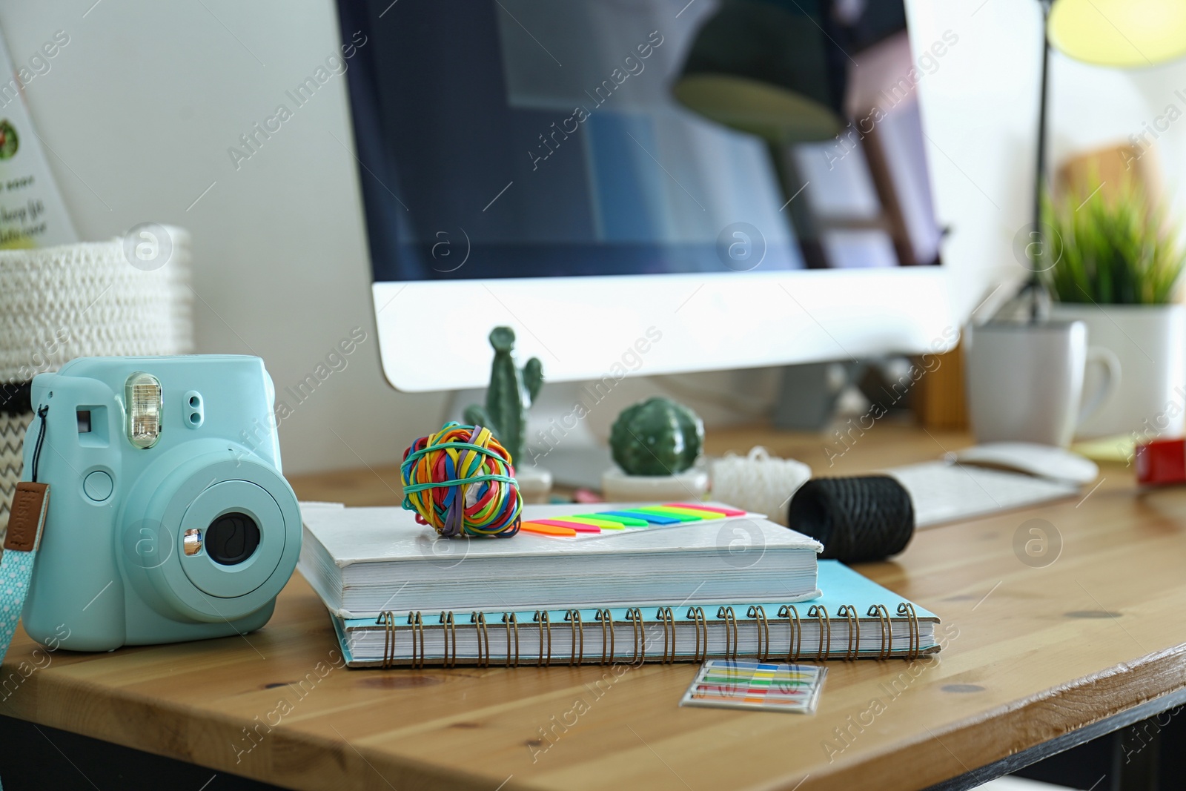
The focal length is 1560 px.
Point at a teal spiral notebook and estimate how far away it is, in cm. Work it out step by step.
Pixel: (652, 632)
Edges: (344, 642), (937, 618)
Apparent size = √((937 − 344)² + (642 − 618)²) = 593 px
Actual size ≈ 23.6 cm
Depth = focal length × actual size ÷ apparent size = 1560 × 23.6 ÷ 593 = 62.1 cm
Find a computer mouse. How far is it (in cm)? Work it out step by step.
Pixel: (1032, 460)
Edges: (956, 451), (1098, 470)
Apparent size = √((1098 − 956)² + (470 − 451)²) = 143 px
Actual size ≈ 9.7 cm
Depth = focal length × actual size ÷ apparent size = 1560 × 9.7 ÷ 143 = 105.8 cm
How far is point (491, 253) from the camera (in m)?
0.90
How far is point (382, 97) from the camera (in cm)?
86.8
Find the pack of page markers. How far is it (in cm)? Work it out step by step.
Pixel: (757, 686)
Edges: (688, 687), (822, 687)
Apparent size = 822 − 688 = 134 px
Actual size ≈ 5.0 cm
Depth = focal length × actual size ÷ apparent size = 1560 × 5.0 ÷ 134 = 58.2 cm
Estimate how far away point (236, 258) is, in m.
1.07
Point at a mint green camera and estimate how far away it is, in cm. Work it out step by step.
Pixel: (159, 502)
Edges: (138, 644), (178, 357)
Apparent size = √((178 − 138)² + (644 − 357)²) = 290 px
Actual size ≈ 11.4 cm
Depth = focal length × actual size ÷ apparent size = 1560 × 11.4 ÷ 290 = 61.3 cm
